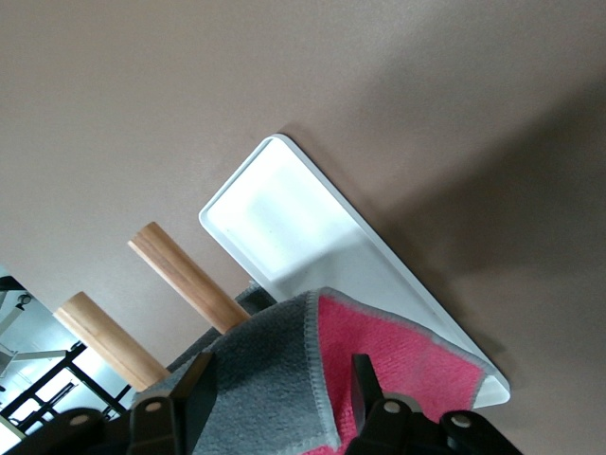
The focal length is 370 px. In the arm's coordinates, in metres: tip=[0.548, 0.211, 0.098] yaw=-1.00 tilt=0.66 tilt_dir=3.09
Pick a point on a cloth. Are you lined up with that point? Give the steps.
Cloth: pixel (282, 403)
Going straight down, the gripper lands at: (282, 370)
Error right in the picture ≈ 0.009 m
Error up in the picture ≈ 0.006 m (measured parallel to the ground, though from here the point appears below the landing spot)
Picture right, in the arm's axes = (cos(yaw), sin(yaw)) = (cos(-1.00), sin(-1.00)) = (0.540, -0.841)
Picture up, in the arm's axes = (-sin(yaw), cos(yaw)) = (0.841, 0.540)
Move = error right × picture right + error up × picture up = 0.009 × (0.540, -0.841) + 0.006 × (0.841, 0.540) = (0.010, -0.004) m
New position = tip + move = (0.548, 0.211) + (0.010, -0.004) = (0.558, 0.207) m
Length of the move = √(0.010² + (-0.004)²) = 0.011 m
Lined up (within 0.02 m)? 0.011 < 0.02, so yes
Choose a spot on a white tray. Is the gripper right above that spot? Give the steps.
White tray: pixel (278, 217)
Going straight down, the gripper lands at: (282, 370)
Error right in the picture ≈ -0.051 m
Error up in the picture ≈ 0.011 m
Picture right, in the arm's axes = (cos(yaw), sin(yaw)) = (cos(-1.00), sin(-1.00)) = (0.540, -0.841)
Picture up, in the arm's axes = (-sin(yaw), cos(yaw)) = (0.841, 0.540)
Move = error right × picture right + error up × picture up = -0.051 × (0.540, -0.841) + 0.011 × (0.841, 0.540) = (-0.018, 0.049) m
New position = tip + move = (0.548, 0.211) + (-0.018, 0.049) = (0.530, 0.260) m
Length of the move = √((-0.018)² + 0.049²) = 0.052 m
Lined up (within 0.02 m)? 0.052 ≥ 0.02, so no
